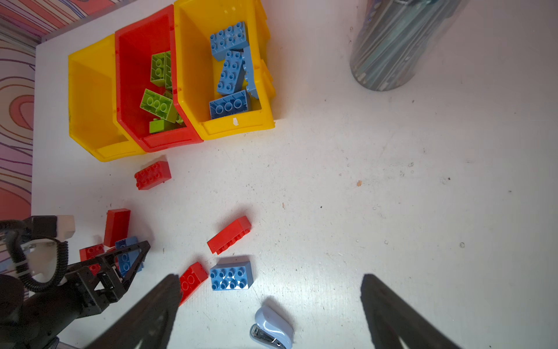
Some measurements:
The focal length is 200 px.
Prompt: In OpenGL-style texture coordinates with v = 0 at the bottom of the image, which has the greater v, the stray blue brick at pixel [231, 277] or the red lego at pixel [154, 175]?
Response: the red lego

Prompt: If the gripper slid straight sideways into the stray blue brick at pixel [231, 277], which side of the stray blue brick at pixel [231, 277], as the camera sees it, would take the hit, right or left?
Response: right

